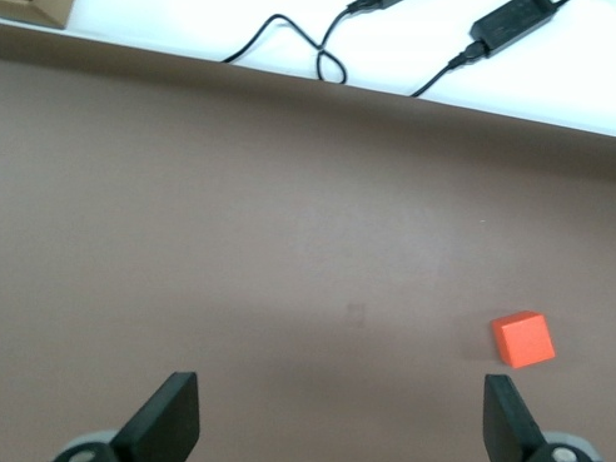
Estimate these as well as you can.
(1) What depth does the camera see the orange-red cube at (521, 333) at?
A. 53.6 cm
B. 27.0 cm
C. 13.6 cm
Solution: A.
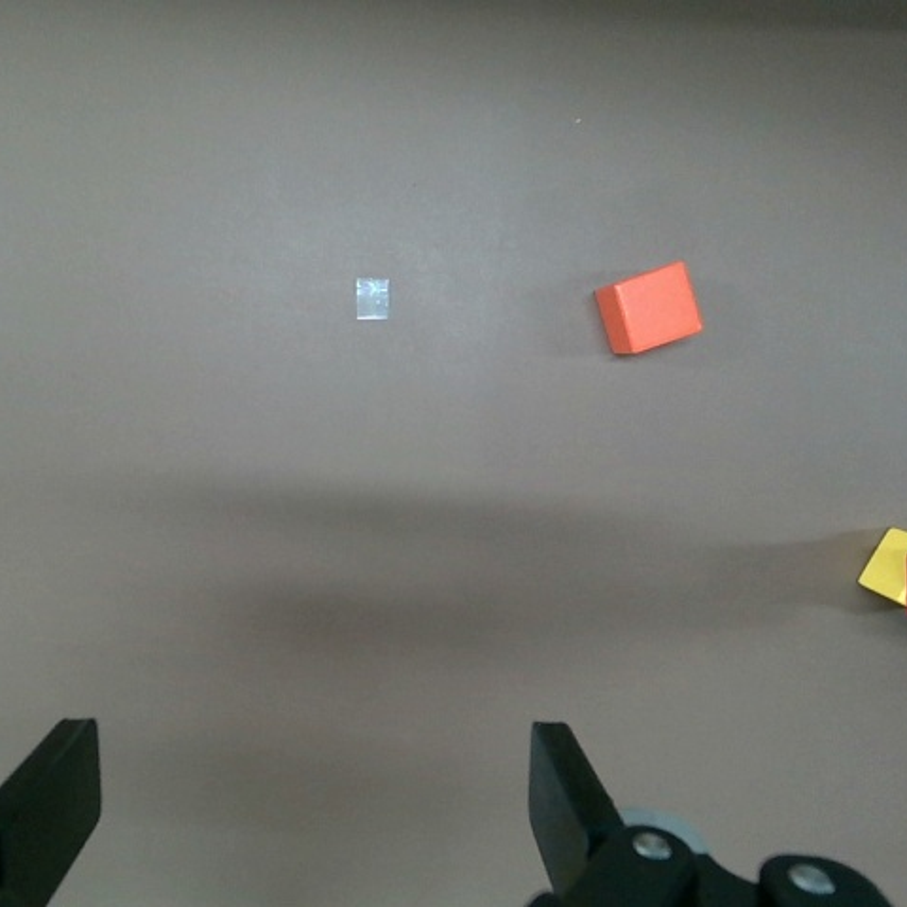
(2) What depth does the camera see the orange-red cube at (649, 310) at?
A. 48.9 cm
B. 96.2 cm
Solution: A.
